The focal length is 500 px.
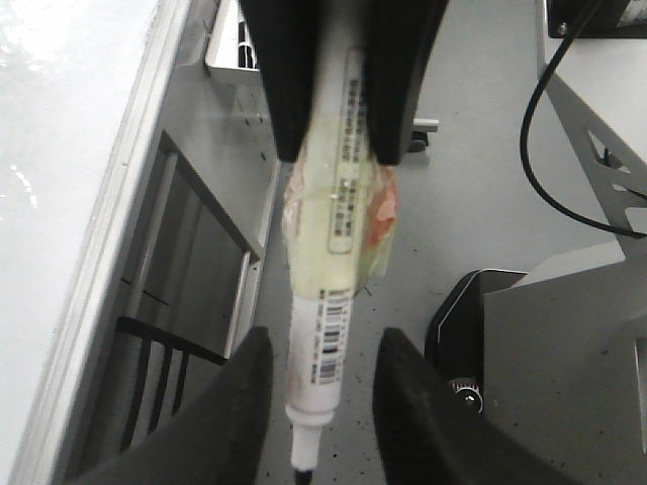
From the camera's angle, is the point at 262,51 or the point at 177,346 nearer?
the point at 262,51

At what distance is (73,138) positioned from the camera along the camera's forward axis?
11.24 inches

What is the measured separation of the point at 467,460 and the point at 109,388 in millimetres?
357

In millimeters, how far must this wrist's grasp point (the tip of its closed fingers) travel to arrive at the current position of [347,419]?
956

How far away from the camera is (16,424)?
0.242m

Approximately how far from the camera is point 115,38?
1.033ft

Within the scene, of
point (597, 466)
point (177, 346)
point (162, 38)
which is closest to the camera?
point (162, 38)

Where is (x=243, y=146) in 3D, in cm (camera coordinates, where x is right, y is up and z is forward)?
(-10.3, 9.7, 63.2)

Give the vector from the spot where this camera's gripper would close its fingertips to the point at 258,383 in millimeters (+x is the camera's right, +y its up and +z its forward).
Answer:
(-11, 4, -26)

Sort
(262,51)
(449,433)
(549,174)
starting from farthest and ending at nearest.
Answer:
(549,174)
(262,51)
(449,433)

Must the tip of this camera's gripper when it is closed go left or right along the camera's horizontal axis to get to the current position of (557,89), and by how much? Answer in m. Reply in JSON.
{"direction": "right", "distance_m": 0.215}

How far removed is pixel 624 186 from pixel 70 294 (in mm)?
473

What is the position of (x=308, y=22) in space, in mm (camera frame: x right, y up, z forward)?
(-3, 39, 97)

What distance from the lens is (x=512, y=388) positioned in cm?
71.8

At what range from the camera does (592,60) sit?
453 mm

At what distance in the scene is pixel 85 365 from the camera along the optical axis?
0.265m

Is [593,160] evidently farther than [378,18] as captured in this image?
Yes

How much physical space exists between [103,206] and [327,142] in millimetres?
224

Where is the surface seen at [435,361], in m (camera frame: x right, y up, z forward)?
(0.207, -0.259, 0.934)

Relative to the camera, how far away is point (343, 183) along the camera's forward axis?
106 mm

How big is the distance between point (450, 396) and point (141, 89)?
29.5 centimetres

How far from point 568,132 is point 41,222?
45.5cm

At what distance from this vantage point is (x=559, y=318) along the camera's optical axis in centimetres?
63.3

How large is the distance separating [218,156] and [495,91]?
942mm

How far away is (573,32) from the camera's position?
15.56 inches

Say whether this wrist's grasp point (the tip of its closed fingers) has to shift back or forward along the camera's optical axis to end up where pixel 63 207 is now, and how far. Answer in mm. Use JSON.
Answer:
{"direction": "forward", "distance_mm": 159}
